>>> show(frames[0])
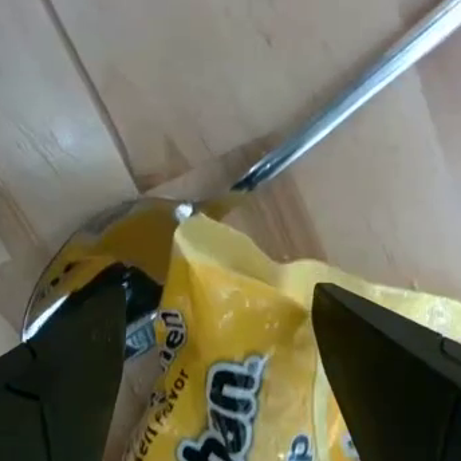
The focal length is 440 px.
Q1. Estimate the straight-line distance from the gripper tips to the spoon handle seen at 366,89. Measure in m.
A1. 0.075 metres

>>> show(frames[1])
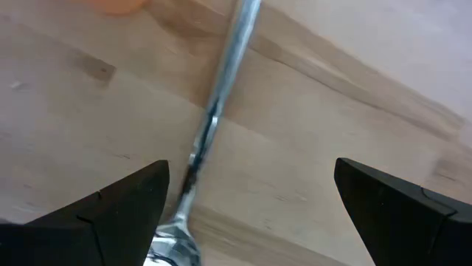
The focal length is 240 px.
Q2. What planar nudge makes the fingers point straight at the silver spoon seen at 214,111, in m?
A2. left: 0.021 metres and up: 0.023 metres

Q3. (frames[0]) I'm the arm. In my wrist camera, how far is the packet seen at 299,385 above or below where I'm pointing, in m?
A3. down: 0.017 metres

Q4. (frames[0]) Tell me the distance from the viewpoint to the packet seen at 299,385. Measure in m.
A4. 0.107 metres

